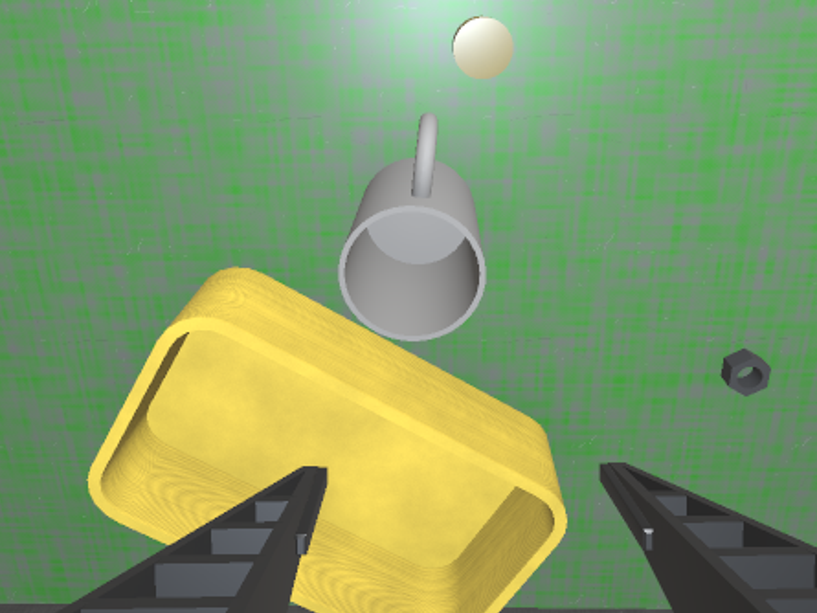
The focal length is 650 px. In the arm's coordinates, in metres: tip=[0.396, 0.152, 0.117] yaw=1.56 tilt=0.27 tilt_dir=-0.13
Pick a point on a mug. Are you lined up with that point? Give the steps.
Mug: at (414, 252)
Where the gripper would land: (449, 219)
Error right in the image ≈ -0.021 m
Error up in the image ≈ -0.055 m
Image right, in the arm's axes = (cos(yaw), sin(yaw)) = (cos(1.56), sin(1.56)) = (0.011, 1.000)
Image up, in the arm's axes = (-sin(yaw), cos(yaw)) = (-1.000, 0.011)
Move = error right · image right + error up · image up = -0.021 · (0.011, 1.000) + (-0.055) · (-1.000, 0.011) = (0.055, -0.022) m
New position = tip + move = (0.396, 0.152) + (0.055, -0.022) = (0.451, 0.130) m
Distance to move = √(0.055² + (-0.022)²) = 0.059 m
Lined up (within 0.02 m)? 0.059 ≥ 0.02, so no
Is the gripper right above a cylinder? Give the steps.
Cylinder: at (481, 46)
Where the gripper would land: (449, 219)
Error right in the image ≈ 0.017 m
Error up in the image ≈ 0.075 m
Image right, in the arm's axes = (cos(yaw), sin(yaw)) = (cos(1.56), sin(1.56)) = (0.011, 1.000)
Image up, in the arm's axes = (-sin(yaw), cos(yaw)) = (-1.000, 0.011)
Move = error right · image right + error up · image up = 0.017 · (0.011, 1.000) + 0.075 · (-1.000, 0.011) = (-0.075, 0.018) m
New position = tip + move = (0.396, 0.152) + (-0.075, 0.018) = (0.321, 0.170) m
Distance to move = √((-0.075)² + 0.018²) = 0.077 m
Lined up (within 0.02 m)? 0.077 ≥ 0.02, so no
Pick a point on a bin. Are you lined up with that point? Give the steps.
Bin: at (390, 492)
Where the gripper would land: (449, 219)
Error right in the image ≈ -0.040 m
Error up in the image ≈ -0.248 m
Image right, in the arm's axes = (cos(yaw), sin(yaw)) = (cos(1.56), sin(1.56)) = (0.011, 1.000)
Image up, in the arm's axes = (-sin(yaw), cos(yaw)) = (-1.000, 0.011)
Move = error right · image right + error up · image up = -0.040 · (0.011, 1.000) + (-0.248) · (-1.000, 0.011) = (0.248, -0.043) m
New position = tip + move = (0.396, 0.152) + (0.248, -0.043) = (0.644, 0.109) m
Distance to move = √(0.248² + (-0.043)²) = 0.252 m
Lined up (within 0.02 m)? 0.252 ≥ 0.02, so no
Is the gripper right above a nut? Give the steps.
Nut: at (751, 378)
Where the gripper would land: (449, 219)
Error right in the image ≈ 0.209 m
Error up in the image ≈ -0.146 m
Image right, in the arm's axes = (cos(yaw), sin(yaw)) = (cos(1.56), sin(1.56)) = (0.011, 1.000)
Image up, in the arm's axes = (-sin(yaw), cos(yaw)) = (-1.000, 0.011)
Move = error right · image right + error up · image up = 0.209 · (0.011, 1.000) + (-0.146) · (-1.000, 0.011) = (0.148, 0.207) m
New position = tip + move = (0.396, 0.152) + (0.148, 0.207) = (0.544, 0.359) m
Distance to move = √(0.148² + 0.207²) = 0.254 m
Lined up (within 0.02 m)? 0.254 ≥ 0.02, so no
